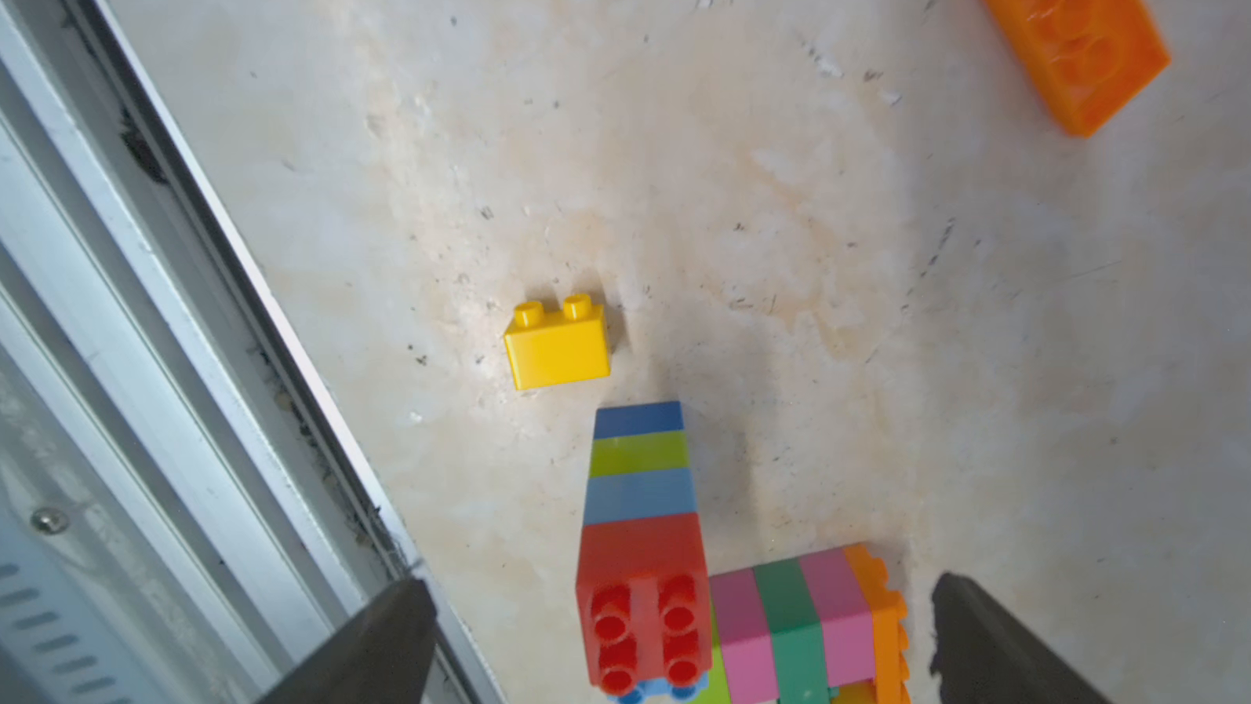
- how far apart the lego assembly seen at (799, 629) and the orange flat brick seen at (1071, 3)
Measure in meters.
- roughly 0.210 m
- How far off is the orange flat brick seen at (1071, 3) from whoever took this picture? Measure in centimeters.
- roughly 15.3 cm
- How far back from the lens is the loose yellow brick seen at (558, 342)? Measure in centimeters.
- roughly 16.9 cm
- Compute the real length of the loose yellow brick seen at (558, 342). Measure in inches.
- roughly 1.3 in
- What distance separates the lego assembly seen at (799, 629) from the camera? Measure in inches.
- roughly 7.6 in
